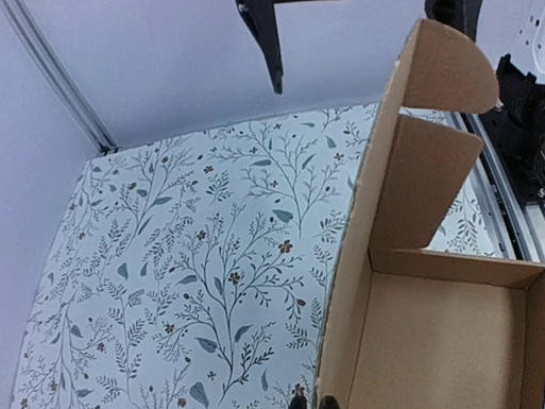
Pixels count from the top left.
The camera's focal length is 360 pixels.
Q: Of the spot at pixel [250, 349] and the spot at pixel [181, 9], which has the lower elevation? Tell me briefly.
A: It's the spot at pixel [250, 349].
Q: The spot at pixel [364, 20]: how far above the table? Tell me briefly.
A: Its height is 0.122 m.
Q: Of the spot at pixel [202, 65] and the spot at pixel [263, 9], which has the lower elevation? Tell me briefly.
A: It's the spot at pixel [202, 65].
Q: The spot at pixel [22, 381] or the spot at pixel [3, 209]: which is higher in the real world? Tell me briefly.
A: The spot at pixel [3, 209] is higher.
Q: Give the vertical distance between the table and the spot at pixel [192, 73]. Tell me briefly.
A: It's 0.084 m up.
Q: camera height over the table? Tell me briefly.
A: The camera is at 0.382 m.
